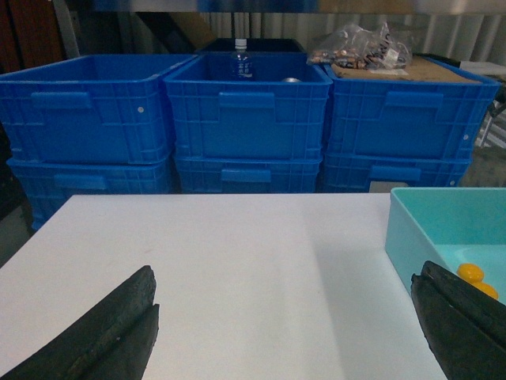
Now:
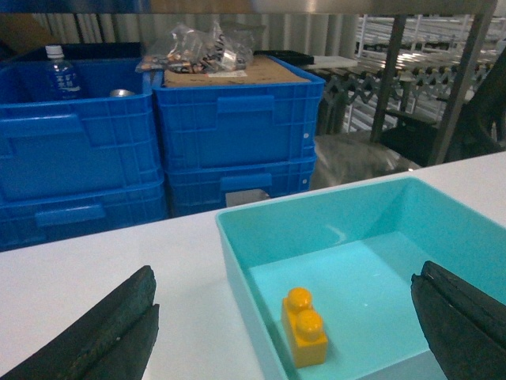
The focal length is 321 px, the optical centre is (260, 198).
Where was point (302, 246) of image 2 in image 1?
[458, 236]
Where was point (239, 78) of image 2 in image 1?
[401, 76]
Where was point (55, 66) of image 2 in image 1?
[238, 56]
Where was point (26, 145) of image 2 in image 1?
[230, 114]
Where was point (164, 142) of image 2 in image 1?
[327, 127]
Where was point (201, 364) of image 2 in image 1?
[368, 307]
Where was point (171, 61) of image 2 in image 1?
[337, 56]
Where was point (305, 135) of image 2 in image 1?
[465, 137]
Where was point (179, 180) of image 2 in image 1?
[333, 162]
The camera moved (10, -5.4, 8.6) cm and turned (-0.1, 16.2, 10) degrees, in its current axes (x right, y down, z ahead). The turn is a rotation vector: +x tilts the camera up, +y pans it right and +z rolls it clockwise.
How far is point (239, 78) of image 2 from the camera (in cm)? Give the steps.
Same point in image 1: (401, 76)
Lens distortion: small
Without the rotation = (401, 76) rotated by (0.1, -16.2, -10) degrees = (282, 70)
Shift in x = 282 − 239 = 43 px
Pixels from centre = 282 − 260 = 22 px
Depth = (focal length × move right − pixels from centre × move ahead) ÷ shift = (321 × 10 − 22 × 8.6) ÷ 43 = (3210 − 189.2) ÷ 43 = 3020.8 ÷ 43 = 70.3 cm
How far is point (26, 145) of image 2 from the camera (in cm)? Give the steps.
Same point in image 1: (230, 114)
Lens distortion: small
Without the rotation = (230, 114) rotated by (0.1, -16.2, -10) degrees = (118, 122)
Shift in x = 118 − 26 = 92 px
Pixels from centre = 118 − 260 = -142 px
Depth = (focal length × move right − pixels from centre × move ahead) ÷ shift = (321 × 10 − (-142) × 8.6) ÷ 92 = (3210 − (-1221.2)) ÷ 92 = 4431.2 ÷ 92 = 48.2 cm
